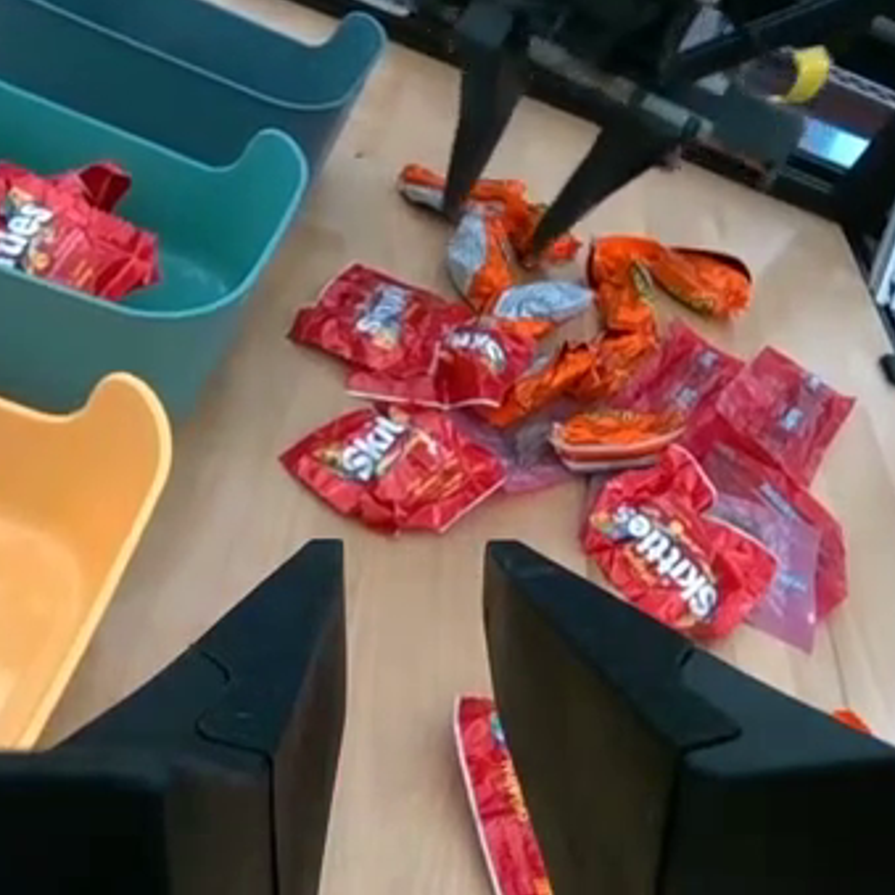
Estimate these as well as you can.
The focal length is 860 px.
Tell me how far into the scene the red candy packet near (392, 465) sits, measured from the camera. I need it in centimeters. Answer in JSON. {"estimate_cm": 34.2}
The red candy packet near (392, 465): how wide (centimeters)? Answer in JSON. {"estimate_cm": 6.3}
